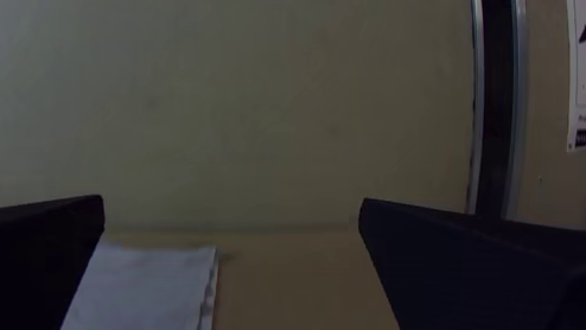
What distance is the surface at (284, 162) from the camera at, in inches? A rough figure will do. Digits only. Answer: 23
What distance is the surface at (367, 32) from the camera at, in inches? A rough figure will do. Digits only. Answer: 22
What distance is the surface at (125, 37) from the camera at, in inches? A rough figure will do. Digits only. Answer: 20
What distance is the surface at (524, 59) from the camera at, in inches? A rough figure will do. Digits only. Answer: 23
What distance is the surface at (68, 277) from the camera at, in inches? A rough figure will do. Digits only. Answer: 3
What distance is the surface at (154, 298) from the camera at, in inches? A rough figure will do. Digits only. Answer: 15
